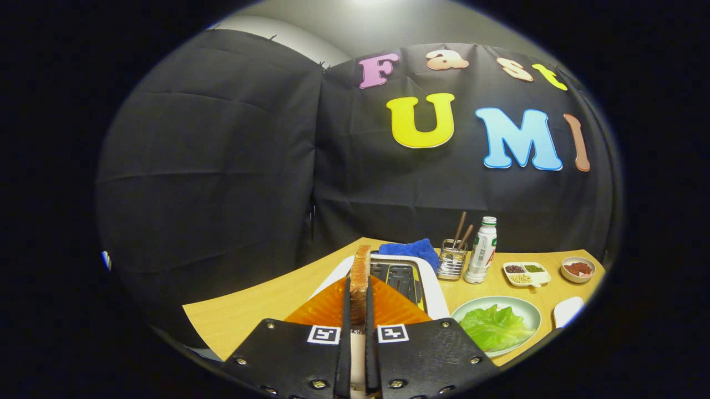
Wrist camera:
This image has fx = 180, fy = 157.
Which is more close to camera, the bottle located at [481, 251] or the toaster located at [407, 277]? toaster
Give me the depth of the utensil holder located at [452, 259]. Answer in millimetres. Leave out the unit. 425
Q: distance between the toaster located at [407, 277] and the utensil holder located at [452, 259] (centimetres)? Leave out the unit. 31.5
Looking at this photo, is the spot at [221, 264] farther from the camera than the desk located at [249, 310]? yes
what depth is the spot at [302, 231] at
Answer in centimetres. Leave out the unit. 94.5
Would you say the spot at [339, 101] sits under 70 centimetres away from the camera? no
